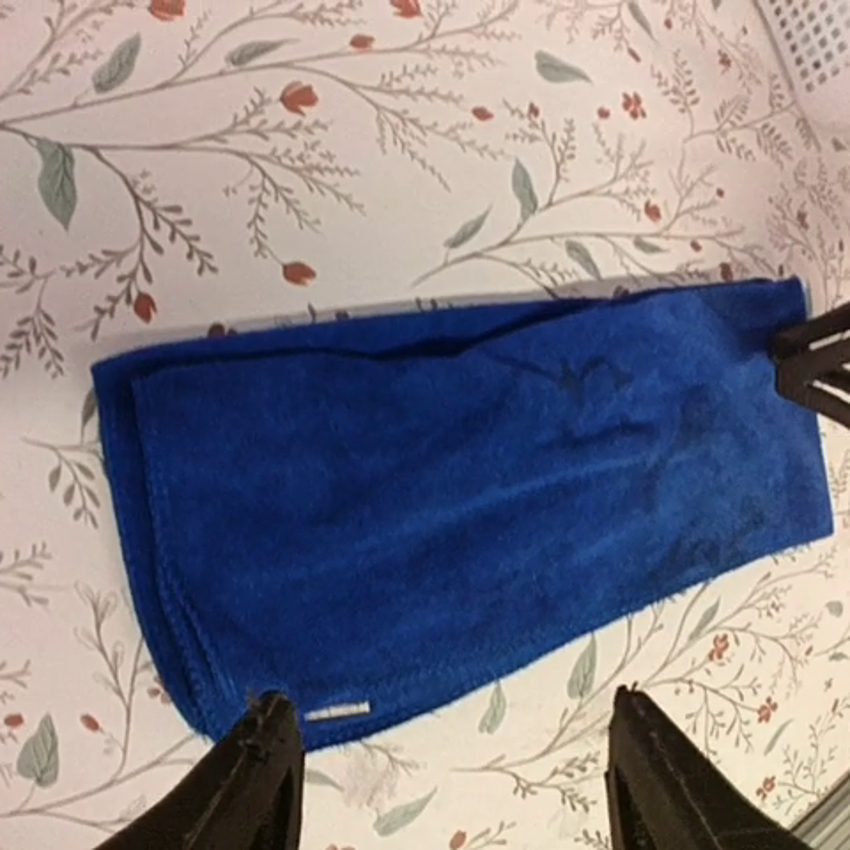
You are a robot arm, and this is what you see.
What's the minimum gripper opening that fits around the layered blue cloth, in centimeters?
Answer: approximately 14.6 centimeters
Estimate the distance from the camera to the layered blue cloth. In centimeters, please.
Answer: approximately 20.6 centimeters
